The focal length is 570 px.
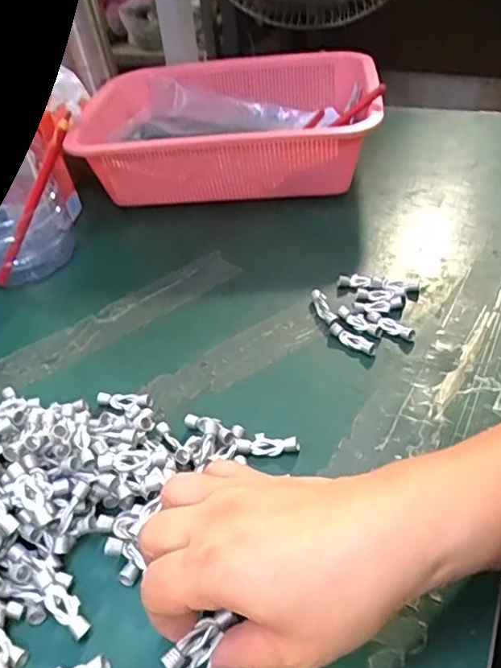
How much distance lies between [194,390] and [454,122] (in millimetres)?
477

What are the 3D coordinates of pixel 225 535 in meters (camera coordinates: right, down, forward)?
(-0.010, 0.078, 0.223)

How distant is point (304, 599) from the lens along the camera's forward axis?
0.206 meters

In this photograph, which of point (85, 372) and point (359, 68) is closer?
point (85, 372)

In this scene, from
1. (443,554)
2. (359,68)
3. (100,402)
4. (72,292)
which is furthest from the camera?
(359,68)

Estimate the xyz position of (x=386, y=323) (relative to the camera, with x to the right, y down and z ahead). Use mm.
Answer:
(99, -8, 417)

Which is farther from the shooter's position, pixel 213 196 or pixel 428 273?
pixel 213 196

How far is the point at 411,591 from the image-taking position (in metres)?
0.211

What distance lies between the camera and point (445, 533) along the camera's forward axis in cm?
21.3

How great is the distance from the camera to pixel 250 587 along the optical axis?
0.687 feet

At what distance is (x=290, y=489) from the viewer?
9.63 inches

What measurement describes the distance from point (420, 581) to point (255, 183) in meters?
0.412

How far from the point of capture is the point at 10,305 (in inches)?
19.76

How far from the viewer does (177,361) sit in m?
0.420

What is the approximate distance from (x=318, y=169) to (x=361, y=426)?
10.52 inches

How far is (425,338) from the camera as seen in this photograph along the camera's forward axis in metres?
0.408

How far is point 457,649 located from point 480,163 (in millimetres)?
476

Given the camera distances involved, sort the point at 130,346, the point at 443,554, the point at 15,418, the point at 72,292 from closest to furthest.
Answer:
the point at 443,554 → the point at 15,418 → the point at 130,346 → the point at 72,292

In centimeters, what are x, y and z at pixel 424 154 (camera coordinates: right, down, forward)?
(18.4, -18.9, 60.5)

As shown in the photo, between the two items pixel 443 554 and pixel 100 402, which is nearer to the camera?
pixel 443 554

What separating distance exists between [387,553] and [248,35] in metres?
1.572

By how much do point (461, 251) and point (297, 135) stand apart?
0.171m

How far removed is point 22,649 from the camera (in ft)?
0.903
